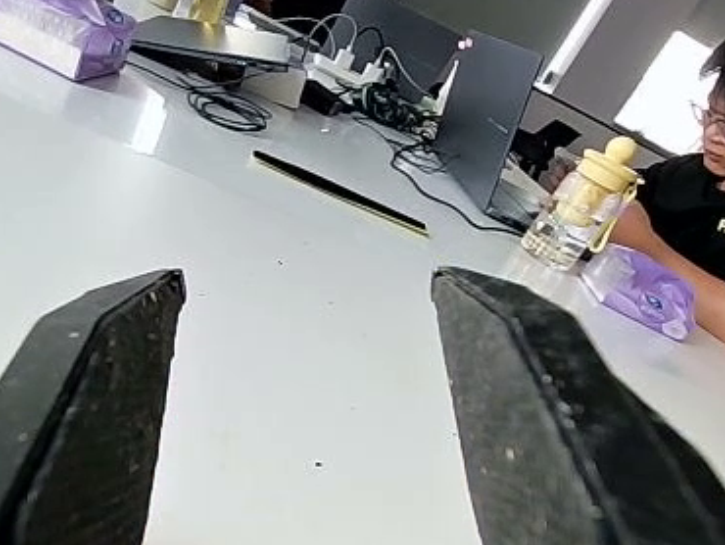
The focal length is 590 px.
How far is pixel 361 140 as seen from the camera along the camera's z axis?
0.956 metres

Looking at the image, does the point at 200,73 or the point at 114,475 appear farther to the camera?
the point at 200,73

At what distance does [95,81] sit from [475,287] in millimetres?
597

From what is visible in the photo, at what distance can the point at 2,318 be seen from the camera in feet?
0.809

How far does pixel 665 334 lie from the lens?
0.809m

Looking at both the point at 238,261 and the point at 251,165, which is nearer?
the point at 238,261

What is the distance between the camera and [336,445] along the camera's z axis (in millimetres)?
297

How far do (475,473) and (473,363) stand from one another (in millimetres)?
15

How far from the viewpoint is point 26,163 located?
0.362 meters

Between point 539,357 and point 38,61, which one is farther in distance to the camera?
point 38,61

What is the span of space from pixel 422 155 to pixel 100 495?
3.427 feet

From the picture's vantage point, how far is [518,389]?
70 millimetres

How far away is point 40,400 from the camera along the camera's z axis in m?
0.059

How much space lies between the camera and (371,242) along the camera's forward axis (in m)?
0.571

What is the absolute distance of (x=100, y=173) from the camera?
403 millimetres

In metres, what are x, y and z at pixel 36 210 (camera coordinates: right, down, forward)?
(-0.191, -0.036, 0.327)

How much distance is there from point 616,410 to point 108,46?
0.621 m

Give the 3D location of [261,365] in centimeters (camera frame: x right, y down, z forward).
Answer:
(-5.5, 5.0, 31.8)

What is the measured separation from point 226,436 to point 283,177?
0.391 m

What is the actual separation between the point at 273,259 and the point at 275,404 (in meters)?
0.155

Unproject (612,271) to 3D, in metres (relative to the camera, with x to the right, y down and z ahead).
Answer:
(0.317, -0.003, 0.810)

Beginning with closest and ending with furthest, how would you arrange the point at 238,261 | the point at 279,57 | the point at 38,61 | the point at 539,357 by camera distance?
1. the point at 539,357
2. the point at 238,261
3. the point at 38,61
4. the point at 279,57

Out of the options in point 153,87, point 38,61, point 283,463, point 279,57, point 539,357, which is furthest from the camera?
point 279,57
